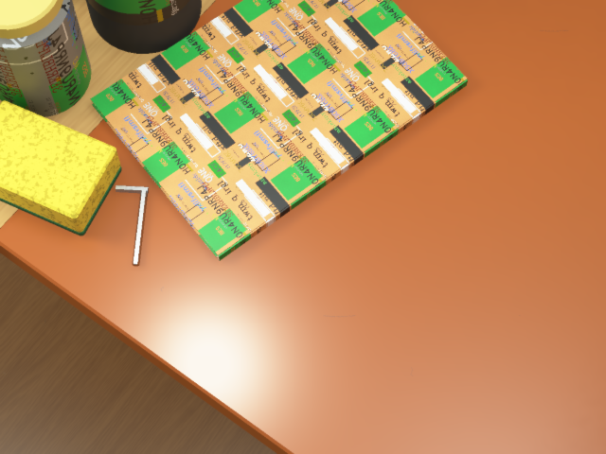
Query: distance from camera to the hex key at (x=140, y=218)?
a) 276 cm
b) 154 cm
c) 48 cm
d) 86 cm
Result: d
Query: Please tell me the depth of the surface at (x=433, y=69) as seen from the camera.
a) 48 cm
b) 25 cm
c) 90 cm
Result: c
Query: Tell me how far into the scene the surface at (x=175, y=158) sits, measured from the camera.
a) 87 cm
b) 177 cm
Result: a
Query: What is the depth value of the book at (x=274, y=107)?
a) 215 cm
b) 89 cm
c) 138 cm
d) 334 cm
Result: b
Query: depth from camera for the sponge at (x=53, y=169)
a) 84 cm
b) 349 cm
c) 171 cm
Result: a
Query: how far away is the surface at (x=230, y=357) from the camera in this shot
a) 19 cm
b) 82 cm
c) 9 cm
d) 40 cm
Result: b
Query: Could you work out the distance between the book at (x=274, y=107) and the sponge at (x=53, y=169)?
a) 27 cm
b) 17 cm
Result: b
